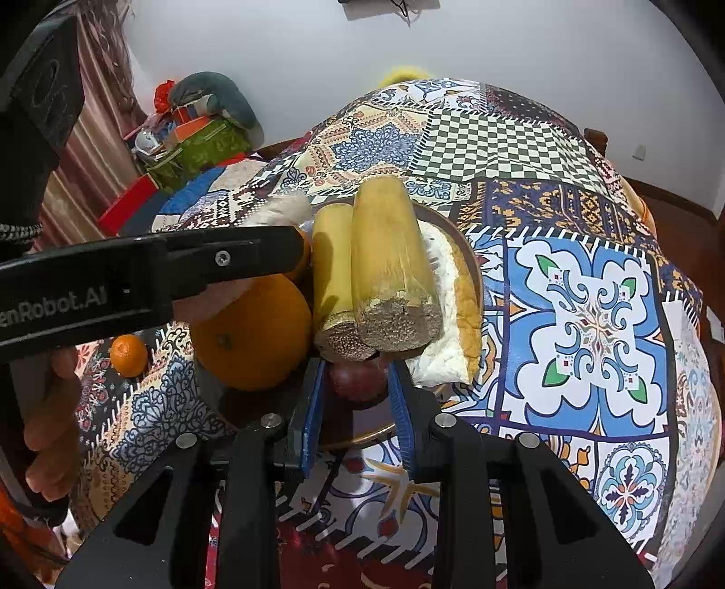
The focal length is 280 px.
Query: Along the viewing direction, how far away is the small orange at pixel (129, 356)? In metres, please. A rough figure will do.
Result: about 0.17 metres
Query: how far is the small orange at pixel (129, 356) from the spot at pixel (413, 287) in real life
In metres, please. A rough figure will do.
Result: about 0.22 metres
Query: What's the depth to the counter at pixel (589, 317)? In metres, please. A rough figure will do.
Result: about 0.13 metres
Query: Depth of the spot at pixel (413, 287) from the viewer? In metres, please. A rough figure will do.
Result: about 0.10 metres
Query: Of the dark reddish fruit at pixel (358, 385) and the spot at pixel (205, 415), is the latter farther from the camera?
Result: yes
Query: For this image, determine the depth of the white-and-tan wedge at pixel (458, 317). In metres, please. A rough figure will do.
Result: about 0.12 metres
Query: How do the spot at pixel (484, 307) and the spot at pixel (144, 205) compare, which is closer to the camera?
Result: the spot at pixel (484, 307)
